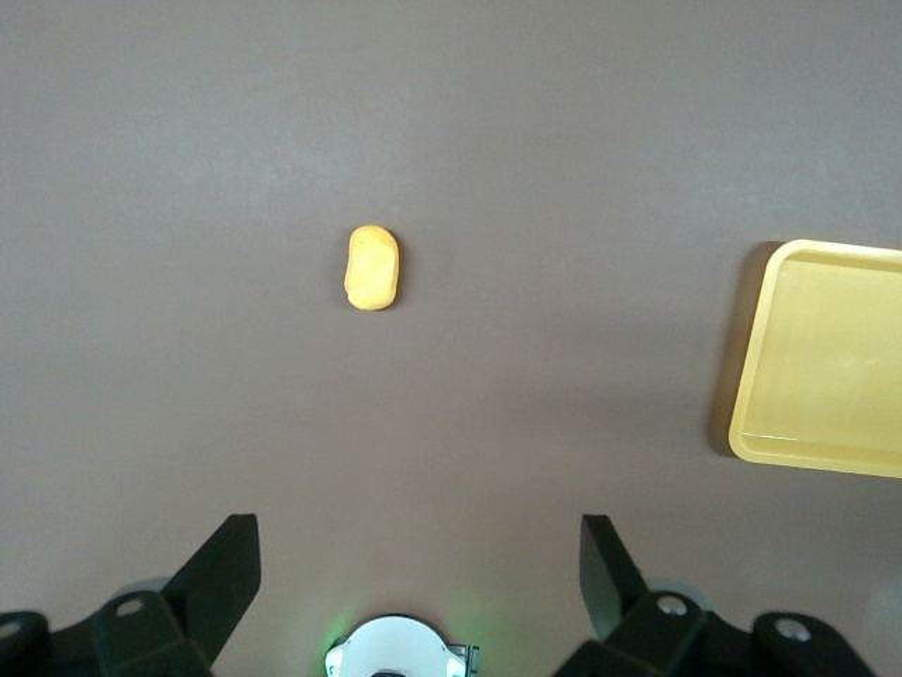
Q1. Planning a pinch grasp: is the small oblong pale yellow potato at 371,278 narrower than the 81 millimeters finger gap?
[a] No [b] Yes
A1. b

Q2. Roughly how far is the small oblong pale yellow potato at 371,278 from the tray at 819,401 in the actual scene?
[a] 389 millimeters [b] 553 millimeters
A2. b

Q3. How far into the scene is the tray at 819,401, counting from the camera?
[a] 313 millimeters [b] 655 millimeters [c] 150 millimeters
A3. b

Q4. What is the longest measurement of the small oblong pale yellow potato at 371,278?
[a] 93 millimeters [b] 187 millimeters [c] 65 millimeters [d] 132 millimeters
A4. a

